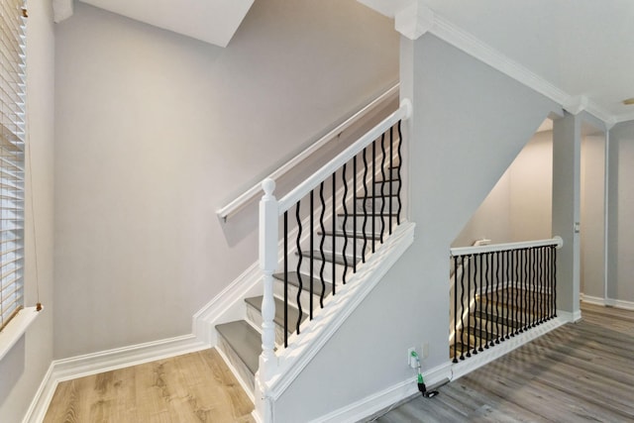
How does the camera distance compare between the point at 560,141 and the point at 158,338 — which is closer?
the point at 158,338

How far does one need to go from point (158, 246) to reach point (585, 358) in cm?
370

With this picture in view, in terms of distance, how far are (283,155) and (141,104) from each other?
118 cm

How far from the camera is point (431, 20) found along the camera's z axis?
6.57ft

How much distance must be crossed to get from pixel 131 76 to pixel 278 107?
1169mm

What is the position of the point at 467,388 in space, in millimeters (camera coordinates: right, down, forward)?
(1050, 1240, 2184)

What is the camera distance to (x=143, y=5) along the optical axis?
6.89ft

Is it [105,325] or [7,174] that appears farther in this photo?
[105,325]

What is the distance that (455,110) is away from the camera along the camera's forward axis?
89.6 inches

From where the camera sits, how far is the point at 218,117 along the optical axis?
2580 mm

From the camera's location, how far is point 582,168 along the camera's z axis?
4.61 meters

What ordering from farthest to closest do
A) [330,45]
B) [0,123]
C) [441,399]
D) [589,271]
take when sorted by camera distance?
[589,271] → [330,45] → [441,399] → [0,123]

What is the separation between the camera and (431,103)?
2135 millimetres

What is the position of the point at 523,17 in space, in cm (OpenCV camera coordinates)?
(136, -128, 205)

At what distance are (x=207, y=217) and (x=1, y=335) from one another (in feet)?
4.71

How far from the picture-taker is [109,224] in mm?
2203

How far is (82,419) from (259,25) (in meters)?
3.05

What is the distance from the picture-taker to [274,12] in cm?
284

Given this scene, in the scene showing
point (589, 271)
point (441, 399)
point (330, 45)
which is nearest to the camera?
point (441, 399)

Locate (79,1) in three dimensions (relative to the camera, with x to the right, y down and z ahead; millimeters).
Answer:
(-1576, -1395, 2074)

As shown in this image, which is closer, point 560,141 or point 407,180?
point 407,180

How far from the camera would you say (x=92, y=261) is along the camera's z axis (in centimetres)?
215

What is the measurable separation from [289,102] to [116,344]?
2401 millimetres
